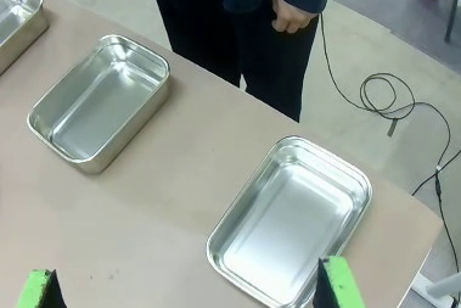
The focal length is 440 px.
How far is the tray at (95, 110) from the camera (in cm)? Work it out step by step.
Actual size ~ 18.9 cm
Edges: (57, 152), (148, 48)
Apparent size = sqrt((148 - 57)**2 + (152 - 48)**2) = 138 px
Distance from the camera = focal length * actual size / apparent size = 440 * 18.9 / 138 = 60.3 cm
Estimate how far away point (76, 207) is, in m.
0.57
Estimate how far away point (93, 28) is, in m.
0.68
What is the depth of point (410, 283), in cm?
46.7
